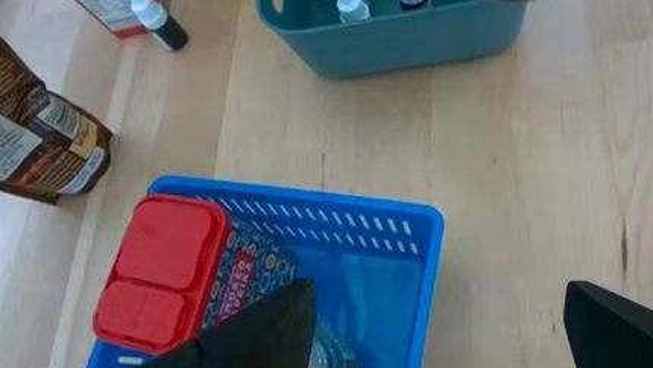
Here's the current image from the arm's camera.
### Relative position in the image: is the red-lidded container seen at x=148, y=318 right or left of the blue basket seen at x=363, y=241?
left

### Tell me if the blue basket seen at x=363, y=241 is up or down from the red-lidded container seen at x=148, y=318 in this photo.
up

